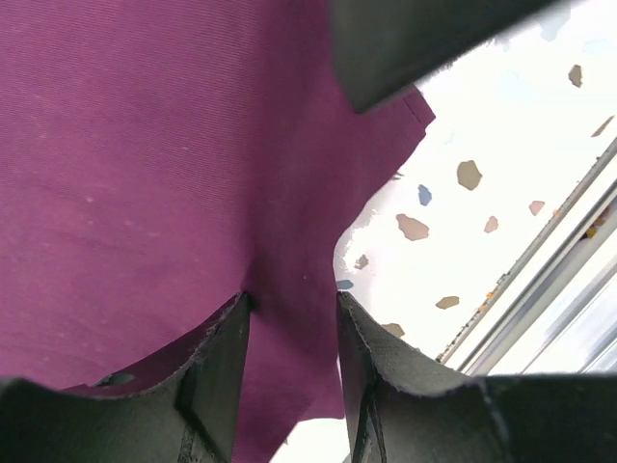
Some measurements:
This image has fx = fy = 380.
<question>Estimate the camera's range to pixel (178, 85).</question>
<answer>Roughly 13.2 centimeters from the viewpoint.</answer>
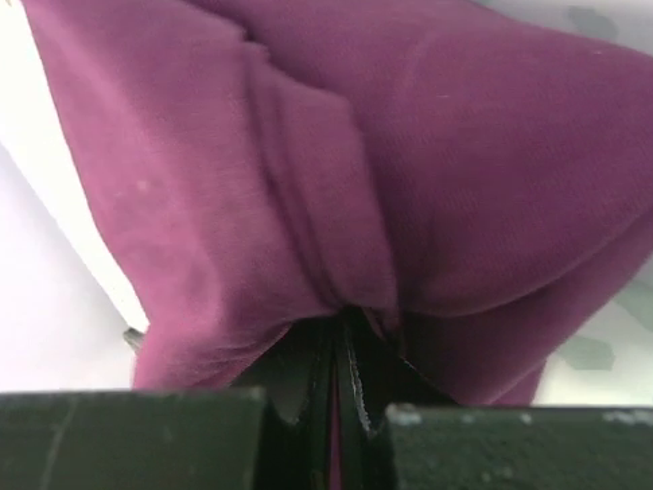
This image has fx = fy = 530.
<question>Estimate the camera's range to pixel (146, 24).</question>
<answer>Roughly 11.3 centimeters from the viewpoint.</answer>
